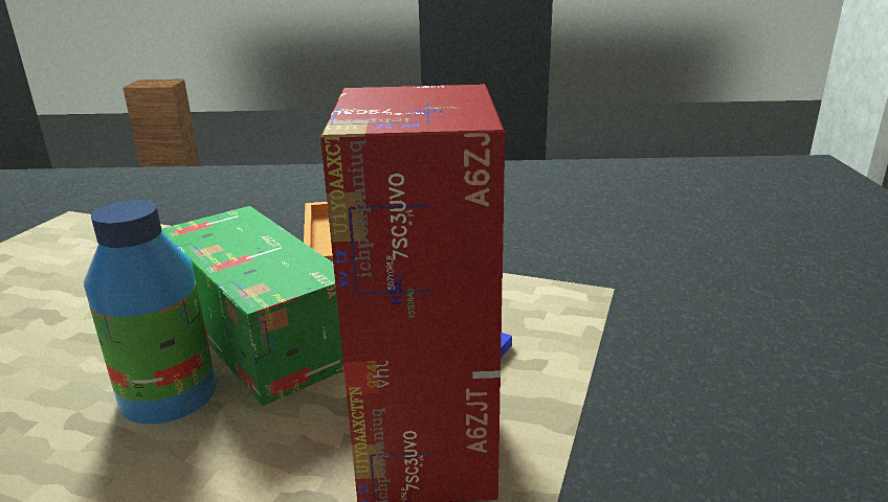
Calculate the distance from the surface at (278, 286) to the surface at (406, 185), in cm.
15.9

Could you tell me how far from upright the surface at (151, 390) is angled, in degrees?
0

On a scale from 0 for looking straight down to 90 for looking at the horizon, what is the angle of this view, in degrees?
64

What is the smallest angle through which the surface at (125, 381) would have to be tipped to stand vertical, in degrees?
0

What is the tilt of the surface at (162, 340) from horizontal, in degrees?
90

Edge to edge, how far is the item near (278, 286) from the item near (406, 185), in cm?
3.3

